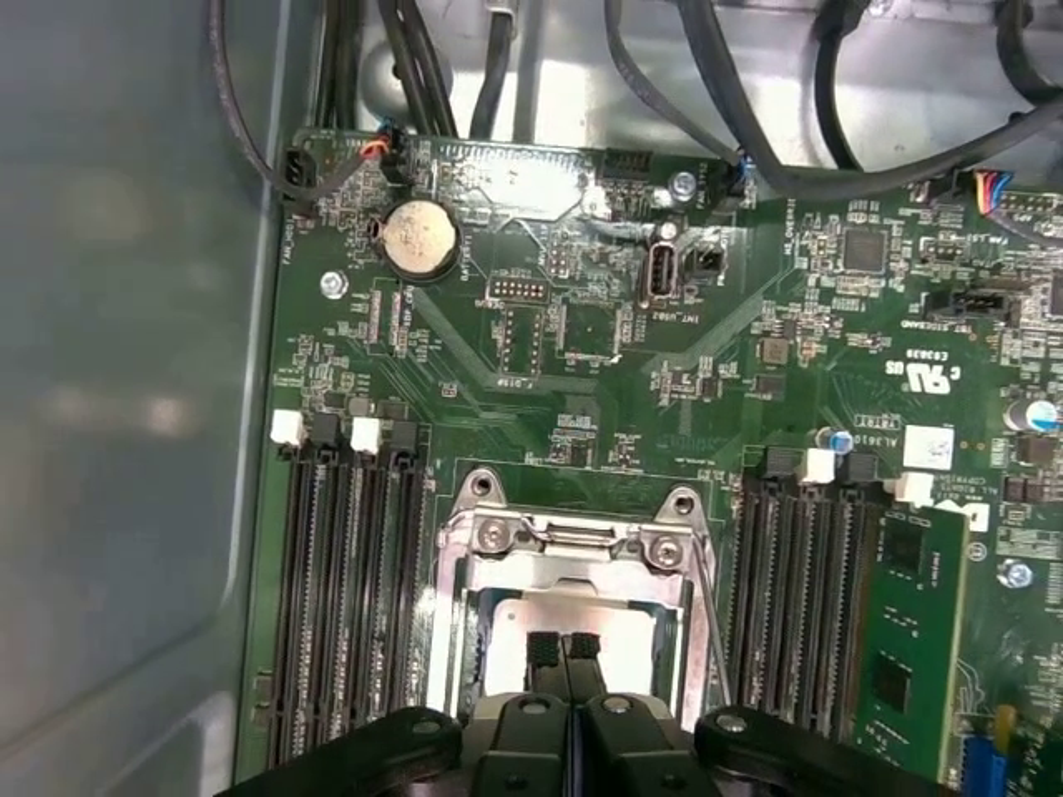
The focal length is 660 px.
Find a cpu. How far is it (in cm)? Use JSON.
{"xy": [500, 638], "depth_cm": 17.4}
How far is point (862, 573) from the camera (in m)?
0.17
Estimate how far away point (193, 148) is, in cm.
14.1
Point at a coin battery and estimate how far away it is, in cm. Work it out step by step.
Location: (419, 238)
Opposite edges: (392, 207), (447, 271)
Size in pixels = √((447 − 392)² + (271 − 207)²) = 84 px
Real size ≈ 2.3 cm
Distance from the camera = focal length × real size / size in pixels = 660 × 2.3 / 84 = 18.1 cm
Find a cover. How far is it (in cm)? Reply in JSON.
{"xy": [565, 538], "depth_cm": 17.6}
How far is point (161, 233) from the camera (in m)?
0.13
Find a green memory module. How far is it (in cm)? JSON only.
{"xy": [906, 638], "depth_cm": 15.9}
